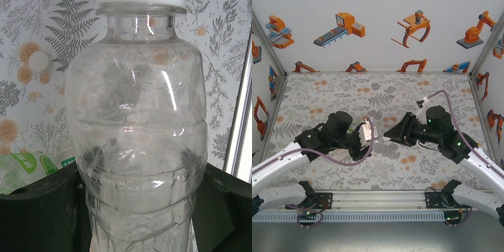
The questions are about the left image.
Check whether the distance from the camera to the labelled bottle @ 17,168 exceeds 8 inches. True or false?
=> True.
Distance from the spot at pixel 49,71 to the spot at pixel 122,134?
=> 14.0 inches.
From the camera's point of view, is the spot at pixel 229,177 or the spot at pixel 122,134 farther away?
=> The spot at pixel 229,177.
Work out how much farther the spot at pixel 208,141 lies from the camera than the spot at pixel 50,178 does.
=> 9.0 inches.
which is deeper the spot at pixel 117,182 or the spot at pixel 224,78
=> The spot at pixel 224,78.
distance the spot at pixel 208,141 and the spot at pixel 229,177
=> 9.9 inches.
